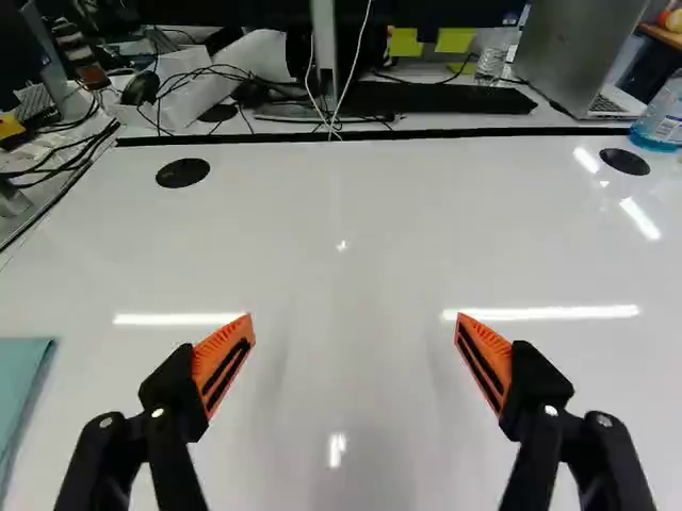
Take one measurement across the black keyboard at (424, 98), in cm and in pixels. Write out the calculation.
Actual span ~ 41.8 cm
Edges: (345, 98), (529, 98)
Span in pixels = 529 - 345 = 184 px
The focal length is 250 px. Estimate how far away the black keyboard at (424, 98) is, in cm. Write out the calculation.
Depth = focal length * actual span / span in pixels = 250 * 41.8 / 184 = 56.8 cm
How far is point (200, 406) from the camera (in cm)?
11.9
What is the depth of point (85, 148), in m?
0.552
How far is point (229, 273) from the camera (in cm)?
31.7
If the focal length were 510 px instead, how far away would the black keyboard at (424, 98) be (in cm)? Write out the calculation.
Depth = focal length * actual span / span in pixels = 510 * 41.8 / 184 = 115.9 cm
